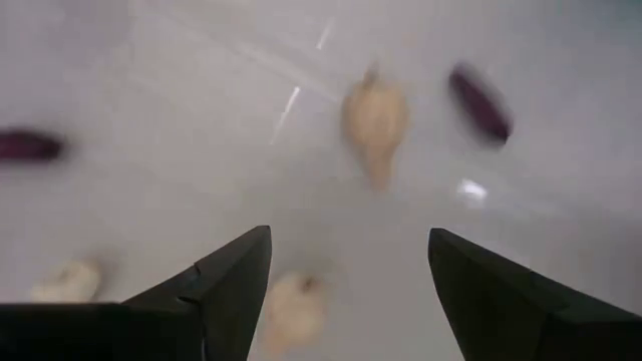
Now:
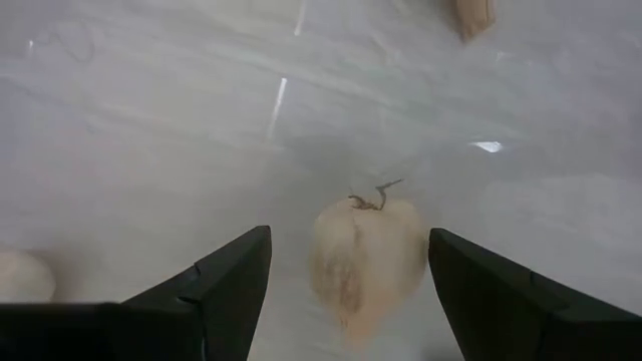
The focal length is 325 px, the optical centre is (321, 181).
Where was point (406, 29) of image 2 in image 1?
[338, 175]
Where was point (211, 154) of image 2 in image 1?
[207, 225]
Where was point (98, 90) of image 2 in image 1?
[149, 174]
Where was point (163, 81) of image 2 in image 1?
[188, 177]
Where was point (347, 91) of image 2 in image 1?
[295, 204]
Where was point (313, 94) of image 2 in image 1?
[275, 202]
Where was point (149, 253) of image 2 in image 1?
[158, 275]
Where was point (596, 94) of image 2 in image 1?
hidden
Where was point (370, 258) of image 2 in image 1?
[282, 309]
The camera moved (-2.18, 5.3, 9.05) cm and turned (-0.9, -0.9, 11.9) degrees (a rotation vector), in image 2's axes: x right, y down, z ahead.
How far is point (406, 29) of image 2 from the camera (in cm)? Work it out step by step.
In image 1: (338, 175)
Lens distortion: small
Corrected for the turn = (338, 175) rotated by (0.9, 0.9, -11.9) degrees = (341, 166)
Disparity in y = 166 - 29 = 137 px
Pixels from centre = 166 - 181 = -15 px
Depth = (focal length · move down - pixels from centre · move ahead) / disparity = (325 · 5.3 - (-15) · 9.05) / 137 = (1722.5 - (-135.75)) / 137 = 1858.25 / 137 = 13.6 cm
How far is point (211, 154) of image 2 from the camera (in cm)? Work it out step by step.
In image 1: (207, 225)
Lens distortion: small
Corrected for the turn = (207, 225) rotated by (0.9, 0.9, -11.9) degrees = (224, 241)
Disparity in y = 241 - 154 = 87 px
Pixels from centre = 241 - 181 = 60 px
Depth = (focal length · move down - pixels from centre · move ahead) / disparity = (325 · 5.3 - 60 · 9.05) / 87 = (1722.5 - 543) / 87 = 1179.5 / 87 = 13.6 cm
